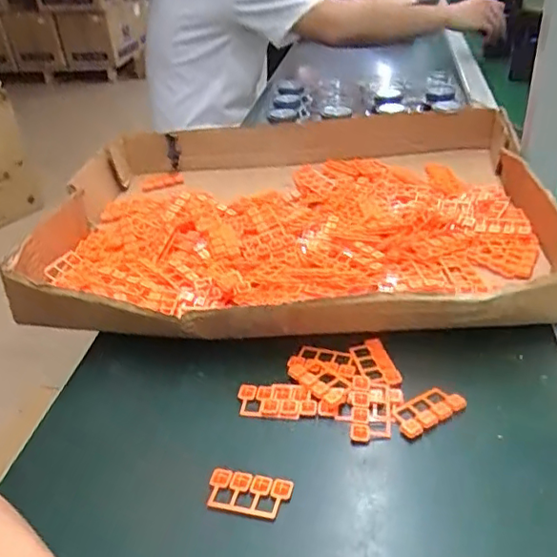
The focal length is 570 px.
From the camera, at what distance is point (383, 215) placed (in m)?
0.618

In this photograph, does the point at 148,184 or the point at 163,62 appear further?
the point at 163,62

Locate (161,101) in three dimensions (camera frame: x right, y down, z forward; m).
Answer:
(-0.267, -0.404, 1.342)

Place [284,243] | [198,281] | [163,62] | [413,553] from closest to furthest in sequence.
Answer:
[413,553] < [198,281] < [284,243] < [163,62]

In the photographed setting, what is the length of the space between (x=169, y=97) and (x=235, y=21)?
10.58 inches

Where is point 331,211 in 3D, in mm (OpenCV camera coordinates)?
(60, -76, 654)

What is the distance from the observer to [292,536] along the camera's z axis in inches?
13.17

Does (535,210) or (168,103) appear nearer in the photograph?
(535,210)

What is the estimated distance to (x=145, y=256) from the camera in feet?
1.922

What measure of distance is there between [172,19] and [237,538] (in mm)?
1182

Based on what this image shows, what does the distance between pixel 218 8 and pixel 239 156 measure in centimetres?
50.5

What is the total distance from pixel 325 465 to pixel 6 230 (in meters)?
1.874

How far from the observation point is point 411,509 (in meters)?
0.342

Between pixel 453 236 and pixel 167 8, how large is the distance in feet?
3.140

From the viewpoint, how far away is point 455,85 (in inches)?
43.09

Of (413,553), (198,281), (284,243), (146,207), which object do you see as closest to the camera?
(413,553)

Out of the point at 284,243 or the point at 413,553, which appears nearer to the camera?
the point at 413,553

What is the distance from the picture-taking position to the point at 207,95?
1.297 metres

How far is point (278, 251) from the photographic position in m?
0.582

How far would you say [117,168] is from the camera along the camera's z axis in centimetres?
73.9

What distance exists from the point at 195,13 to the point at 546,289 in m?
1.030

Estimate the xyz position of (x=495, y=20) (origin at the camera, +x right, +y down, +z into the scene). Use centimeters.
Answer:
(43.5, -51.6, 116.2)

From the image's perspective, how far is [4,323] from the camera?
6.377 feet
